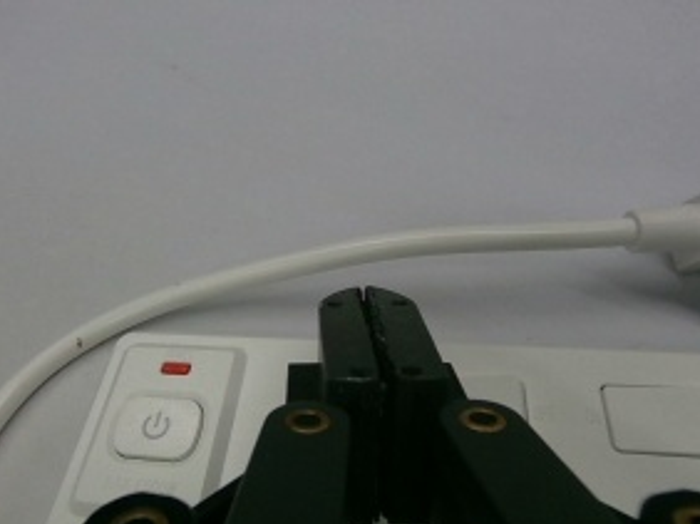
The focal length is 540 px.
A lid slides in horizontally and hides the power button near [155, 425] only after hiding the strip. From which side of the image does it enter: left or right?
Right.
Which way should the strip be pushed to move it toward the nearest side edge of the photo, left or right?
Right.
